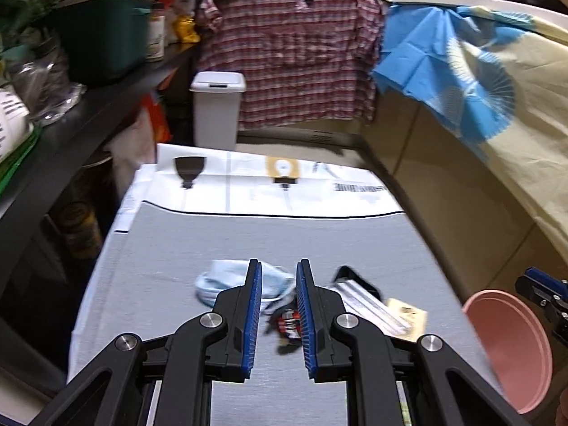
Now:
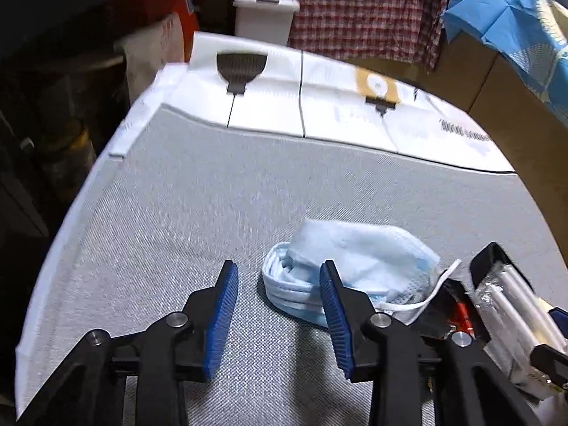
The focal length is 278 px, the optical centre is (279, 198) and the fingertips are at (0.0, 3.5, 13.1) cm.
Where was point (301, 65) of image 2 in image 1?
[229, 162]
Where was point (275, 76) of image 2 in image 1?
[211, 172]
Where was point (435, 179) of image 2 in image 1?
[316, 230]
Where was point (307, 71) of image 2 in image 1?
[232, 165]
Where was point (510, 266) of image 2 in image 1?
[354, 280]
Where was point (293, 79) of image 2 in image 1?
[223, 173]
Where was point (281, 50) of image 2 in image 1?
[216, 151]
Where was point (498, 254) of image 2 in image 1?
[345, 273]
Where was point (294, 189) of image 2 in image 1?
[218, 246]
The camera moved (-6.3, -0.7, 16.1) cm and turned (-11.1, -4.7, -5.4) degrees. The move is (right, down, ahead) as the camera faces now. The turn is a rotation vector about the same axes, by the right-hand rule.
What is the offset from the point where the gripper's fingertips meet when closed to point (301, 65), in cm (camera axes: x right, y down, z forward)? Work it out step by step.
In image 1: (229, 162)
Lens distortion: too large to triangulate
Estimated depth: about 28.3 cm
Right of the camera: about 2.4 cm
Down from the camera: about -14.7 cm
From the fingertips = (right, down, depth) - fingertips = (2.4, -14.7, 28.3) - (0.0, 3.5, 13.1) = (2.4, -18.2, 15.2) cm
Would the fingertips close on that exact spot? no
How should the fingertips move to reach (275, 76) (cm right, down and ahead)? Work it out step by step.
In image 1: (211, 172)
Lens distortion: too large to triangulate
Estimated depth: about 27.9 cm
Right of the camera: about -0.5 cm
Down from the camera: about -13.1 cm
From the fingertips = (right, down, depth) - fingertips = (-0.5, -13.1, 27.9) - (0.0, 3.5, 13.1) = (-0.5, -16.6, 14.8) cm
Would the fingertips close on that exact spot? no
